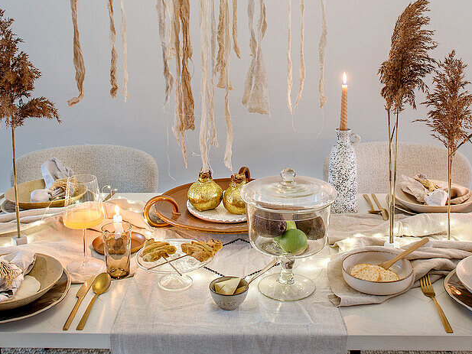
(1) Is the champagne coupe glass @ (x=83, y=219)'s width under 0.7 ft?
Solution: yes
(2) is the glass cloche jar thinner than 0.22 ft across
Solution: no
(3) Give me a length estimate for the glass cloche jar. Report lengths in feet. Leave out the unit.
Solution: 0.9
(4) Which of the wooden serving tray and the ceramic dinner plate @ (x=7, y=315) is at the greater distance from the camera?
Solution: wooden serving tray
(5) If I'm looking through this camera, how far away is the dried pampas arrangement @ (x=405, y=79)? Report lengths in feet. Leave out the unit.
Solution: 5.6
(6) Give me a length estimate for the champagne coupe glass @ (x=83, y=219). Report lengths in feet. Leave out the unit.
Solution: 0.8
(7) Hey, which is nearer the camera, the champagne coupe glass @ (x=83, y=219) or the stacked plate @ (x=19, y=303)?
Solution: stacked plate
